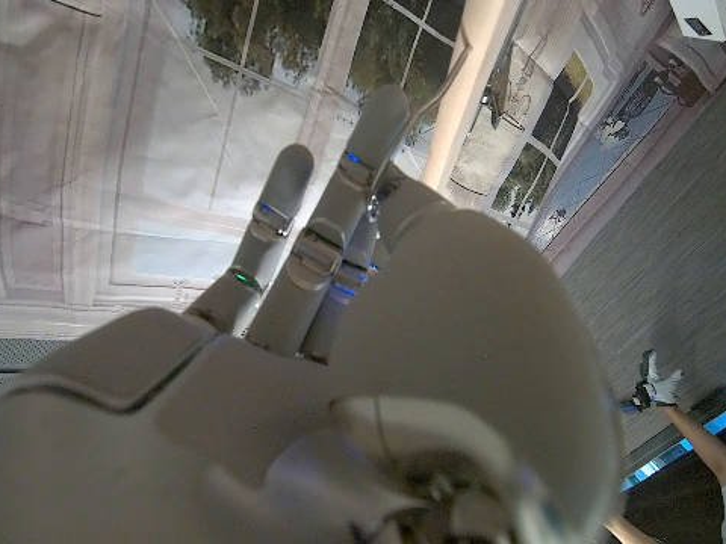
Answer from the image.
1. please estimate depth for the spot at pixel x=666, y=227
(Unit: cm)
About 163.9 cm
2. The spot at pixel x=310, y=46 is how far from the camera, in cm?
About 39.0 cm
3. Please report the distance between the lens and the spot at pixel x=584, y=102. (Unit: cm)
About 66.4 cm
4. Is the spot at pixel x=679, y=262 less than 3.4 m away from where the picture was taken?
Yes
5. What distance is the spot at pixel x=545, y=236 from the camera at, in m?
About 0.900 m
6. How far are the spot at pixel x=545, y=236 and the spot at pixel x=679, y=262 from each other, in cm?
About 113.7 cm
